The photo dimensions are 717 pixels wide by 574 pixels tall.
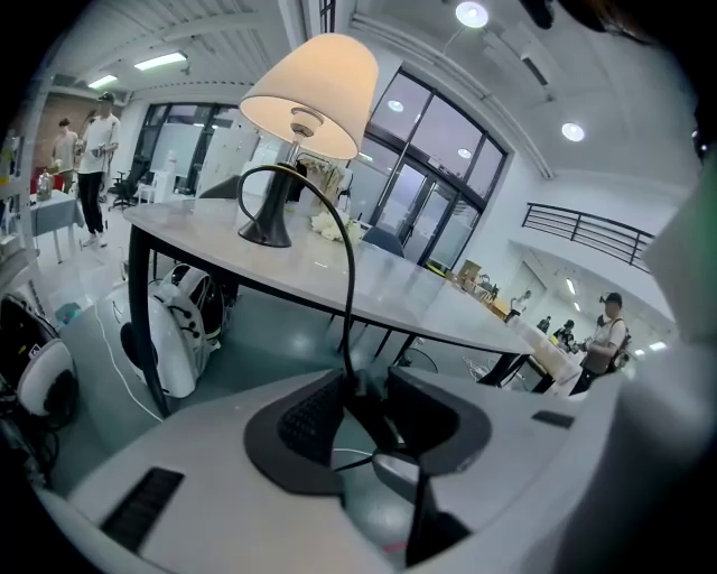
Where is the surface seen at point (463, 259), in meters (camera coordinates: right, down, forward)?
(2.583, -0.636, 3.934)

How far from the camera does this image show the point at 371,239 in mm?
1213

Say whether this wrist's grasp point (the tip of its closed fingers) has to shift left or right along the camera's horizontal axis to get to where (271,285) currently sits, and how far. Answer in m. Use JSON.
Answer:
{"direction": "left", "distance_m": 0.110}

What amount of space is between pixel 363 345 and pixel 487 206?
4.552 metres

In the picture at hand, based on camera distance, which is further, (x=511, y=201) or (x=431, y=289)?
(x=511, y=201)

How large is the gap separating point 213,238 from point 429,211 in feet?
13.615

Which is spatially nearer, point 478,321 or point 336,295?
point 336,295

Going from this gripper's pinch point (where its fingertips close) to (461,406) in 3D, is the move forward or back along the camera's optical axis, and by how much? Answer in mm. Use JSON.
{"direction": "back", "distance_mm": 55}

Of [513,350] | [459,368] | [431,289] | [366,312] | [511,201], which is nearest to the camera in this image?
[366,312]

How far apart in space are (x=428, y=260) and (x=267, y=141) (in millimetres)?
4158

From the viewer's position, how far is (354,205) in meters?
3.254

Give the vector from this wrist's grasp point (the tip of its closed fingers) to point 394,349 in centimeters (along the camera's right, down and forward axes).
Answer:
(27.5, 50.4, 128.0)

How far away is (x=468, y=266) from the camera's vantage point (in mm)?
3739

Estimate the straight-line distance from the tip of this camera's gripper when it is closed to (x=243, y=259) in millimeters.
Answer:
194

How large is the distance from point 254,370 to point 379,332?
1.067 metres

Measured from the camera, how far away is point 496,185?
129.95 inches

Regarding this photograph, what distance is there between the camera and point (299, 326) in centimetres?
114.7

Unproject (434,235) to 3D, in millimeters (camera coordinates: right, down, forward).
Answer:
(1742, -1172, 3835)

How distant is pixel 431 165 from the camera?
120.96 inches

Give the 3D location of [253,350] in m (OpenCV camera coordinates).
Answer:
(-0.595, 0.363, 0.807)

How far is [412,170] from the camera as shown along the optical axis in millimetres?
3148

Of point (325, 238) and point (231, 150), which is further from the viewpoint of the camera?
point (231, 150)

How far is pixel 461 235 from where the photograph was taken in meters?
3.950

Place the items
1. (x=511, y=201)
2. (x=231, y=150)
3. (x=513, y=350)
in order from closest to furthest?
1. (x=513, y=350)
2. (x=231, y=150)
3. (x=511, y=201)

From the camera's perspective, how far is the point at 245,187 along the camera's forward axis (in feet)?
7.137

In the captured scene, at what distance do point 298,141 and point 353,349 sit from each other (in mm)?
1198

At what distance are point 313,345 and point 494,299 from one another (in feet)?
15.850
